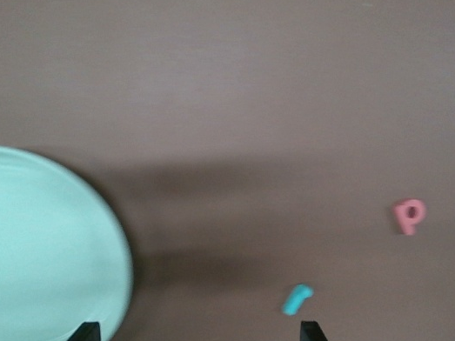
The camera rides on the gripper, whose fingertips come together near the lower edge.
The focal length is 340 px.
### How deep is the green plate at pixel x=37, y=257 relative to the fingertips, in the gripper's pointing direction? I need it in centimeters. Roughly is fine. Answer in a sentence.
The axial distance from the jaws to the green plate at pixel x=37, y=257 is 12 centimeters.

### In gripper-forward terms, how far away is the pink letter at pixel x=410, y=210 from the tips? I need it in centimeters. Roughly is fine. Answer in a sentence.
Looking down the gripper's axis, the fingertips are behind the pink letter at pixel x=410, y=210 by 16 centimeters.

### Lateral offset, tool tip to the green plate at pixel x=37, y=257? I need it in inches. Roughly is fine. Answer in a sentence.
Centering the tool tip on the green plate at pixel x=37, y=257 calls for a sideways translation of 6 inches to the left.

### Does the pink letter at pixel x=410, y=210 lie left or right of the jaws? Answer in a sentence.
To grasp the pink letter at pixel x=410, y=210, the jaws have to slide right.

